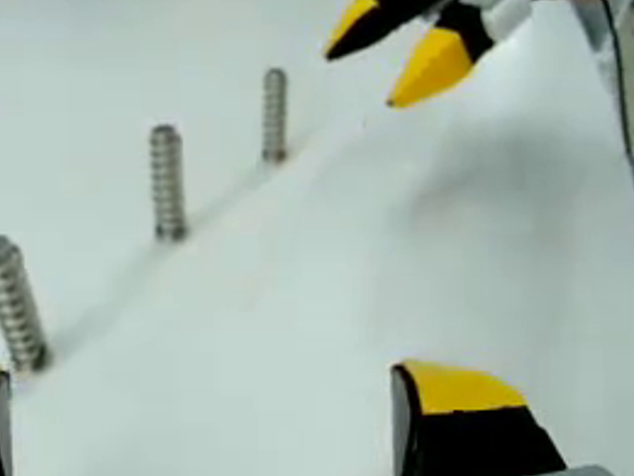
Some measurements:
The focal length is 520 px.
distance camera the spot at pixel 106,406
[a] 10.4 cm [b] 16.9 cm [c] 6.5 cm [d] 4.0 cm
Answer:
b
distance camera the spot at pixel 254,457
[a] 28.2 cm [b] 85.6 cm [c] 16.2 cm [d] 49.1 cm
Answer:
c
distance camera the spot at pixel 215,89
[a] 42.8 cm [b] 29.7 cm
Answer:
a
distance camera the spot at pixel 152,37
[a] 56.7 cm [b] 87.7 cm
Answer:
a
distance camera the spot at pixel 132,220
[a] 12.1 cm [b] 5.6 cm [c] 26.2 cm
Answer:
c
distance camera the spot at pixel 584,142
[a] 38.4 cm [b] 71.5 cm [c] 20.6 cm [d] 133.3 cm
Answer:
a
